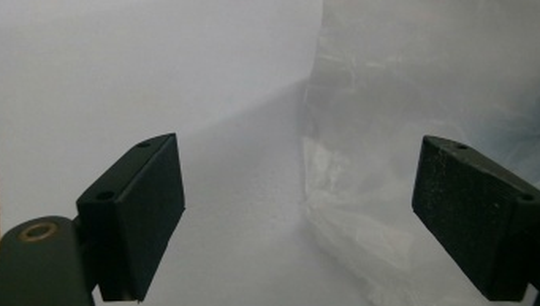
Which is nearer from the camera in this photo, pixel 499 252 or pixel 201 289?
pixel 499 252

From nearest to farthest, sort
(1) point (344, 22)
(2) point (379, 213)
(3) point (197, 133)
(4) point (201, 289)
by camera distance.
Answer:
(4) point (201, 289)
(2) point (379, 213)
(3) point (197, 133)
(1) point (344, 22)

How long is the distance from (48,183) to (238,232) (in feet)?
0.341

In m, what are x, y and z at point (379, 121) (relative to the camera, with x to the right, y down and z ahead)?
(0.072, -0.021, 0.224)

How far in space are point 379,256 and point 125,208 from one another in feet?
0.425

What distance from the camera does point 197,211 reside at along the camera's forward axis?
0.174m

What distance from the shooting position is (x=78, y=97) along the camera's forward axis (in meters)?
0.222

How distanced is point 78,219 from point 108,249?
10 millimetres

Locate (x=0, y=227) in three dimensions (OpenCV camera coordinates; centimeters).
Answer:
(-13.0, 3.6, 16.5)

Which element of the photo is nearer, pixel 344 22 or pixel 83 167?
pixel 83 167

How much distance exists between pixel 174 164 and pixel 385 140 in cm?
14.8

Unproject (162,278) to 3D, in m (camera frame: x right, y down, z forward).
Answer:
(-0.048, 0.056, 0.152)

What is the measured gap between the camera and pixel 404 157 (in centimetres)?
20.6

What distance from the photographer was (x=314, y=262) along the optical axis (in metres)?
0.161

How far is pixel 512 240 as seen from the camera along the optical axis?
2.86 inches

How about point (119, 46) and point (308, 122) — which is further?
point (119, 46)

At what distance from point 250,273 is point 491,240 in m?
0.106

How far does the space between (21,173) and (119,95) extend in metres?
0.073

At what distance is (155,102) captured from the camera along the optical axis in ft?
0.730

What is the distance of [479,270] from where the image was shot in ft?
0.262

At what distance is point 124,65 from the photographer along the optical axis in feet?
0.801

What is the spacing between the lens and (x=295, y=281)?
15.5 centimetres

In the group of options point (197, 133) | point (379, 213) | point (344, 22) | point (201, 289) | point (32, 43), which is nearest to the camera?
point (201, 289)
